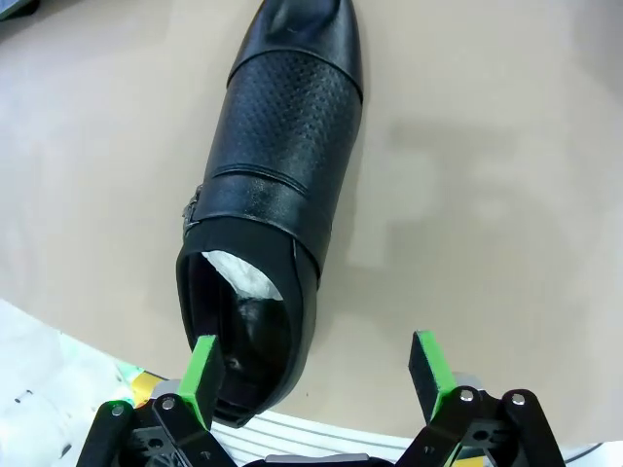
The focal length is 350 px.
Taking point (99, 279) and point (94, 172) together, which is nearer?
point (94, 172)

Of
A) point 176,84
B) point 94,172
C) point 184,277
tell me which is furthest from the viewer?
point 94,172

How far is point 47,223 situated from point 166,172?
189 mm

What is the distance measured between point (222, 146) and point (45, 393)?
520mm

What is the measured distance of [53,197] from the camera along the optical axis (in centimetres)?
30.1

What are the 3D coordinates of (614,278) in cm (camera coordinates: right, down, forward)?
(22.2, 2.8, 18.9)

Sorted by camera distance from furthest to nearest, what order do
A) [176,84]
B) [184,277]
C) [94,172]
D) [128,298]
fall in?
[128,298] → [94,172] → [176,84] → [184,277]

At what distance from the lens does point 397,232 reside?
0.224m

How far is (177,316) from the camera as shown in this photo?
11.32 inches

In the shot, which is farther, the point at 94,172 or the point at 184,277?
the point at 94,172

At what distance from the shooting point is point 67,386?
0.428 meters

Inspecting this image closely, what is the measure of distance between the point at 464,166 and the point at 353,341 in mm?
144

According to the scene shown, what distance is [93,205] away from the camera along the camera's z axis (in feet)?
0.936

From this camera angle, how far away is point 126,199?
273mm

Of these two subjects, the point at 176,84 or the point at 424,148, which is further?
the point at 176,84

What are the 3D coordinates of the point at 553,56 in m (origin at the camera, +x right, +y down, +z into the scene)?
(0.157, -0.119, 0.169)

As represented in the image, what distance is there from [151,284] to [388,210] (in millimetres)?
208

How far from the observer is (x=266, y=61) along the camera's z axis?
17.3 centimetres

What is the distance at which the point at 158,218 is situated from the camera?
0.268 metres

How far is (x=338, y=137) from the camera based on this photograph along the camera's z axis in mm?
176

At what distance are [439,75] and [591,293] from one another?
0.187 m

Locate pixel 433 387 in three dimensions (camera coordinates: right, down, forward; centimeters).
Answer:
(4.0, 4.8, 10.4)

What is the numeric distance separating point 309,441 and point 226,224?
0.431 meters
